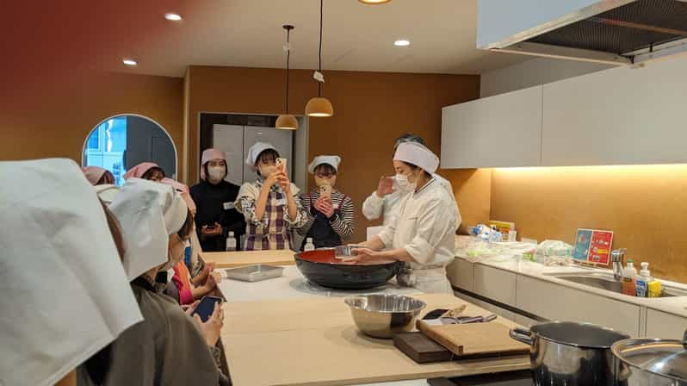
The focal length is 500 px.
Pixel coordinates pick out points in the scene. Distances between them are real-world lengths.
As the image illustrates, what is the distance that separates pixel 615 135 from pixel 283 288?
214 cm

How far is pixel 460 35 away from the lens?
146 inches

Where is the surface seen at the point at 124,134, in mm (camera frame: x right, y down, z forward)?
(-3248, -862, 7461)

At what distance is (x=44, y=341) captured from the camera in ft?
1.40

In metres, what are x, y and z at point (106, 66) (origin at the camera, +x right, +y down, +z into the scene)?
(-2.40, -1.28, 5.10)

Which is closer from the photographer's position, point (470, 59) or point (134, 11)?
point (134, 11)

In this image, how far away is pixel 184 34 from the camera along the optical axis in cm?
379

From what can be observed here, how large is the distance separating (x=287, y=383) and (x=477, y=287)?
2.67 meters

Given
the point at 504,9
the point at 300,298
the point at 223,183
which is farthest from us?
the point at 223,183

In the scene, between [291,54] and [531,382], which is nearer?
[531,382]

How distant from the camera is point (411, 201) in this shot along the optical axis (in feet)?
8.70

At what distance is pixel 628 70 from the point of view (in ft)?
9.40

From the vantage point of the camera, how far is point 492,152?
4012 millimetres

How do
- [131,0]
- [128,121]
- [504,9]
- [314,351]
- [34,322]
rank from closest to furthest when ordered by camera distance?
[34,322], [504,9], [314,351], [131,0], [128,121]

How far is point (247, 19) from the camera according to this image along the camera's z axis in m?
3.43

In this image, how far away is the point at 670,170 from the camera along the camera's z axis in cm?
296

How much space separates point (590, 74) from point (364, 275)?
206 centimetres

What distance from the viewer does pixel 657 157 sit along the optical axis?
2.69 m

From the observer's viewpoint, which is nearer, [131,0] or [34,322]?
[34,322]

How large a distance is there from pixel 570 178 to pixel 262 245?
7.68ft

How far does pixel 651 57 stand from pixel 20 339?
4.57 ft

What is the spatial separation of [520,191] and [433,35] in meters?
1.56

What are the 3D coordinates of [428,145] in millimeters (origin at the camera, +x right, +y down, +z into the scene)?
(850, -479, 5047)
